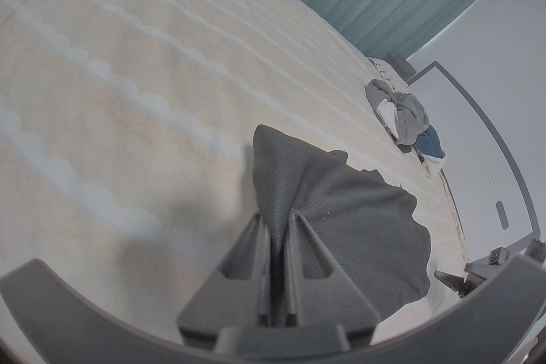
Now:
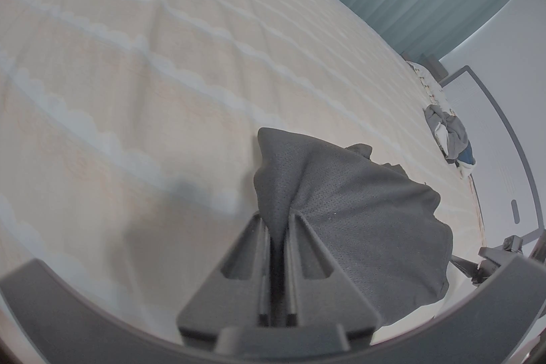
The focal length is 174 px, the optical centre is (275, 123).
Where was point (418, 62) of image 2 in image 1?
[382, 59]
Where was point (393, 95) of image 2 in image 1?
[288, 44]
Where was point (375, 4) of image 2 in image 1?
[334, 0]
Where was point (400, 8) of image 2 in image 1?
[360, 3]
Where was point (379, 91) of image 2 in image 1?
[246, 26]
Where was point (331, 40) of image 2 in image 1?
out of view
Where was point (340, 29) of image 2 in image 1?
out of view
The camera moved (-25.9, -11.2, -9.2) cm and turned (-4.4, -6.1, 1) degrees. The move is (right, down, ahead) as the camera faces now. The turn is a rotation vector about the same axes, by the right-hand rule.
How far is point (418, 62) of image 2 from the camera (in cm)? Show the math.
In image 1: (382, 59)
Lens distortion: too large to triangulate
Estimated depth ~ 149.8 cm
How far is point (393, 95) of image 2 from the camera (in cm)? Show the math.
In image 1: (288, 44)
Lens distortion: too large to triangulate
Estimated depth ~ 41.0 cm
